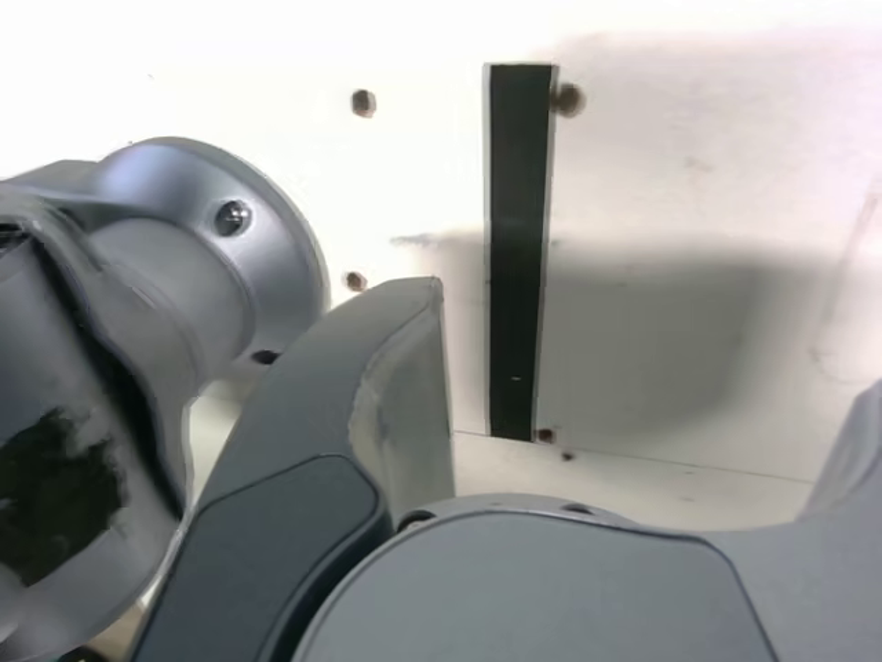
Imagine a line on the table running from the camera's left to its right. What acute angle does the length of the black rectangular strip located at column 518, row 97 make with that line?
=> 87 degrees
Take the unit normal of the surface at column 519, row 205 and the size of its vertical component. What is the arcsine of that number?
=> 90 degrees
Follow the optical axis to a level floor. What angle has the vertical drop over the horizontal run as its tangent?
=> 54 degrees
